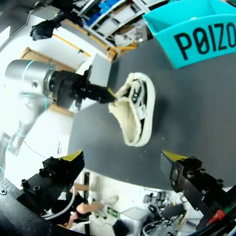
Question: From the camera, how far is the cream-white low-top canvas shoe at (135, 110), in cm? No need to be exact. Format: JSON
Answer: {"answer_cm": 26}

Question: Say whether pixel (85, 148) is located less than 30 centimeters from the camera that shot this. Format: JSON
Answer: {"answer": false}

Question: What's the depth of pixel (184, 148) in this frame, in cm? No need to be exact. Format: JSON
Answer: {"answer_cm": 21}

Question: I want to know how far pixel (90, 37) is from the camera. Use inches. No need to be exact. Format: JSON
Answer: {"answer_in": 64}

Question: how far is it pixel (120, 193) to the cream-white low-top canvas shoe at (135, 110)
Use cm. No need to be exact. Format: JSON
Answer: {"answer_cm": 131}

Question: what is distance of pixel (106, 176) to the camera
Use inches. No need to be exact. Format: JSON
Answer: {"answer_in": 14}

